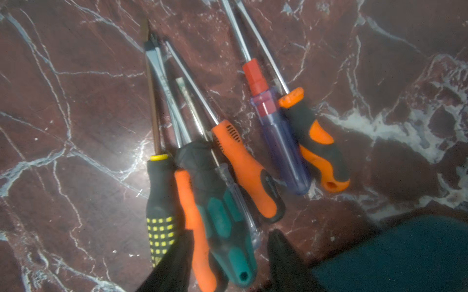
> What would a ruler say the orange handle located at (256, 180) is, lengthwise in centimeters? Tell me briefly.
Best guess, 8.1 centimetres.
> How far would I have to move to get from the orange-handled screwdriver located at (320, 152) to the orange handle located at (256, 180) in a straight line in centimeters? Tell me briefly.
roughly 5.0 centimetres
> Planning a pinch grasp on the orange handle located at (256, 180): how wide is it in centimeters? Tell me briefly.
Somewhere near 2.1 centimetres.
